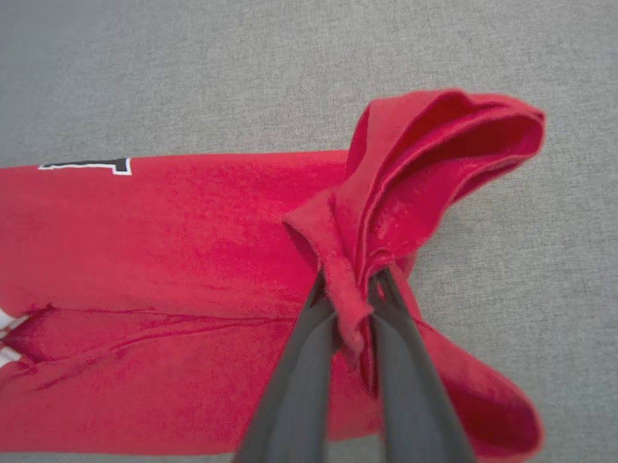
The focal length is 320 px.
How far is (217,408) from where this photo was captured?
155 mm

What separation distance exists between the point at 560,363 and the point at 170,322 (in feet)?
0.622

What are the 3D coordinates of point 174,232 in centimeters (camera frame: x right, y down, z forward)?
(-7.2, 0.1, 18.0)

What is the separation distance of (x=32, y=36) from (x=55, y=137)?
0.128 meters

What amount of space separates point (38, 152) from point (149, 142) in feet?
0.279

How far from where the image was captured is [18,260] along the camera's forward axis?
0.192 metres

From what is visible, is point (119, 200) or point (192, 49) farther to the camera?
point (192, 49)

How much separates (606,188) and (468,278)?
0.276 feet

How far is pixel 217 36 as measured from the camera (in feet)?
0.730

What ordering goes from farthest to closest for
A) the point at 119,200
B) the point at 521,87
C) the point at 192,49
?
1. the point at 192,49
2. the point at 119,200
3. the point at 521,87

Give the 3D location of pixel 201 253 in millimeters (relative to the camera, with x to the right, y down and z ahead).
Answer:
(-57, 12, 174)

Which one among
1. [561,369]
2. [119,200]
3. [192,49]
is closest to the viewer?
[561,369]

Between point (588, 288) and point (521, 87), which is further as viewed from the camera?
point (521, 87)

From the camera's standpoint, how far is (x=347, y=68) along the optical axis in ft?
0.628

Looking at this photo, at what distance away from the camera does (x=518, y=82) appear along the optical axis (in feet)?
0.545

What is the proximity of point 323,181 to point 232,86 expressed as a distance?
9.5 centimetres

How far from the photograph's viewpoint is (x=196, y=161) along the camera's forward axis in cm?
18.7

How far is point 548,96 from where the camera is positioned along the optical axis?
6.32 inches

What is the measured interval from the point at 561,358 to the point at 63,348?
25.1 centimetres

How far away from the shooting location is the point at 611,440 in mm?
119

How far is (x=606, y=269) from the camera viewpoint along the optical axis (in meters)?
0.133

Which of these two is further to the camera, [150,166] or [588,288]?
[150,166]

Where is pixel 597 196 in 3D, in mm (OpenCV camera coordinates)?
(143, -18, 141)
